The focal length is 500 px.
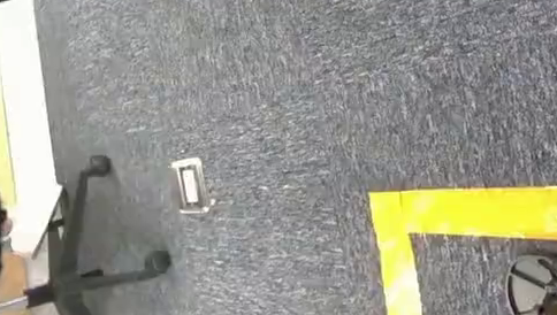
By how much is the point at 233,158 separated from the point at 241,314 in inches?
11.22

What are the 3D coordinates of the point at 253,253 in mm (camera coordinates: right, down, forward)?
(-43, 164, 870)

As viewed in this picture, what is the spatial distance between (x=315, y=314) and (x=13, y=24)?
1259mm

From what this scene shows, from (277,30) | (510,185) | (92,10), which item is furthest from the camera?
(92,10)

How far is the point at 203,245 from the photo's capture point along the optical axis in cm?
96.3

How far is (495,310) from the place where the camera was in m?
0.58

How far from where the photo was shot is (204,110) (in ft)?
2.97

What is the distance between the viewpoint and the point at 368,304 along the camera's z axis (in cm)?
72.6

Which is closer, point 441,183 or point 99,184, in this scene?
point 441,183

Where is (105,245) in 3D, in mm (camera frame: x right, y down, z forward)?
(-426, 215, 1234)

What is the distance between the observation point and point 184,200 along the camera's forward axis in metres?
0.99

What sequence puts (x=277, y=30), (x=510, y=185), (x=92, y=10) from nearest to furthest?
1. (x=510, y=185)
2. (x=277, y=30)
3. (x=92, y=10)

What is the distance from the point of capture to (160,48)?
3.220ft

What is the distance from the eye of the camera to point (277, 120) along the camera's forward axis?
0.79 metres

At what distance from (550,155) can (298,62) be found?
0.36 m

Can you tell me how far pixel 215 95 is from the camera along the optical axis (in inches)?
34.65

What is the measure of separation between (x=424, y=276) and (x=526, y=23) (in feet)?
1.06

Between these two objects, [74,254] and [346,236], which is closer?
[346,236]

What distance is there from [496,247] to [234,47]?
0.50 m

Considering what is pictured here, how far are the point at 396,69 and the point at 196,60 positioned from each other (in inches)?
16.46

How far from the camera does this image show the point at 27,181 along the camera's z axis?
147.9cm

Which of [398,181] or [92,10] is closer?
[398,181]

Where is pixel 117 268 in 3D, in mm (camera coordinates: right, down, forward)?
(-383, 264, 1202)
